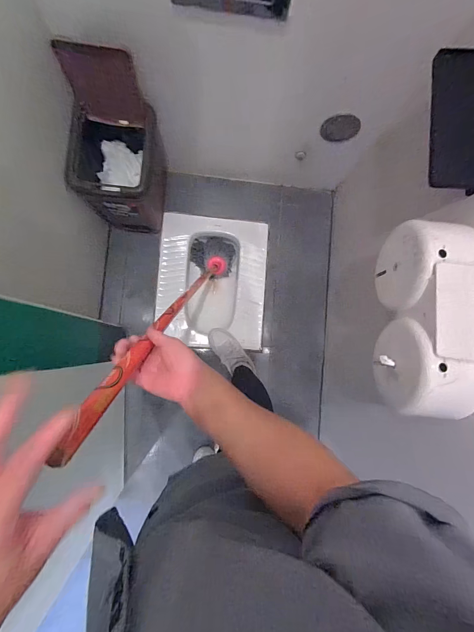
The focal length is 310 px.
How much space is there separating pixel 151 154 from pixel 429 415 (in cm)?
87.6

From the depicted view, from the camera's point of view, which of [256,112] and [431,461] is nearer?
[431,461]

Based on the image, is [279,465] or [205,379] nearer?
[279,465]

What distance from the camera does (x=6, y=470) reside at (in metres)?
0.192

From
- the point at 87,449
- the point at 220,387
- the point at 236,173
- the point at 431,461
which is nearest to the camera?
the point at 220,387

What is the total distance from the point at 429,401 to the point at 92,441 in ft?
3.096

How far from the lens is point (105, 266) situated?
1125 mm

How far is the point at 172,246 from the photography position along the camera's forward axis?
1142mm

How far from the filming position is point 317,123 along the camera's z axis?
0.940 meters

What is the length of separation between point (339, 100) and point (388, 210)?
36.8cm

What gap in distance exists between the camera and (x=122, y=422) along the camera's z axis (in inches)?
42.06

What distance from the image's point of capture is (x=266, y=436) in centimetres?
32.9

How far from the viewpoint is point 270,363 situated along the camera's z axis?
118.5 centimetres

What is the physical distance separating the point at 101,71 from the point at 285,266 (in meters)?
0.808

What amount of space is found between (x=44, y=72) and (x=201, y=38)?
41.0 cm

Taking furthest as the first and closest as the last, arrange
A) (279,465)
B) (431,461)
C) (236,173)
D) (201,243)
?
(201,243)
(236,173)
(431,461)
(279,465)

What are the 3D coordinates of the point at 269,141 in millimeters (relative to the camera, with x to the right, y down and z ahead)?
(109, -582, 1017)

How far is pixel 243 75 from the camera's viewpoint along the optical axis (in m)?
0.890

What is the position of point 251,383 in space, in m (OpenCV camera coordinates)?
(0.045, 0.217, 0.981)

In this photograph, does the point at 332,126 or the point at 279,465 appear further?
the point at 332,126

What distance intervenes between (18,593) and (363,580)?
0.221 metres

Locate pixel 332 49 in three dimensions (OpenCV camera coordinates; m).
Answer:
(0.257, -0.719, 0.824)

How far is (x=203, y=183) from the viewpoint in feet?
3.725
